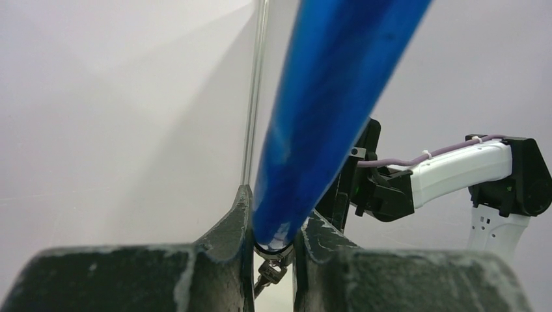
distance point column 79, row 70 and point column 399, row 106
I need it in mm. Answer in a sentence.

Measured point to point, point column 79, row 70 and point column 399, row 106 are 798 millimeters apart.

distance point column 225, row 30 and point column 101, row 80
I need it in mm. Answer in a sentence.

Measured point to point, point column 225, row 30 and point column 101, row 80 are 439 millimeters apart.

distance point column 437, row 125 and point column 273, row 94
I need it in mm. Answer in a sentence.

Measured point to point, point column 437, row 125 and point column 273, row 94 are 565 millimeters apart.

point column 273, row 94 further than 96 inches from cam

nope

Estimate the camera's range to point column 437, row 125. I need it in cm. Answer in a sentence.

The distance between the lens and point column 437, row 125 is 75.0 centimeters.

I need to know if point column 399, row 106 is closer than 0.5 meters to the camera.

nope

